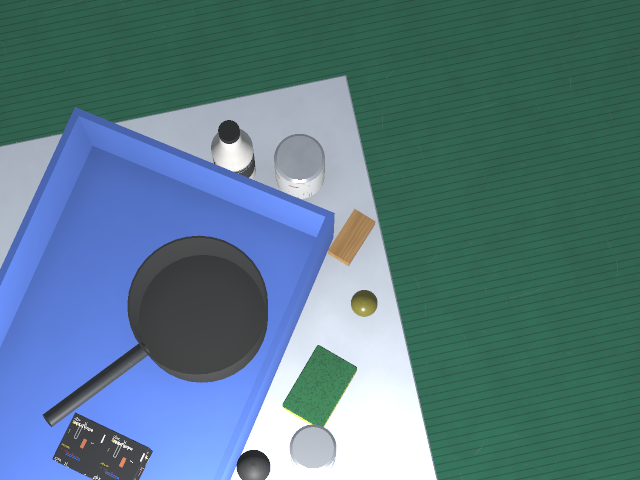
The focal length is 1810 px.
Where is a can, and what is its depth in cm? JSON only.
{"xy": [299, 165], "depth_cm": 262.3}
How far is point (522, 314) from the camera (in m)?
3.50
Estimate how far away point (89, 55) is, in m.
3.61
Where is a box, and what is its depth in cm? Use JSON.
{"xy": [101, 451], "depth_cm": 258.3}
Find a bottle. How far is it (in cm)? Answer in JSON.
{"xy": [233, 149], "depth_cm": 255.1}
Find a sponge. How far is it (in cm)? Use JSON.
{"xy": [319, 387], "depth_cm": 263.7}
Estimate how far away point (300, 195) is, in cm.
269.9
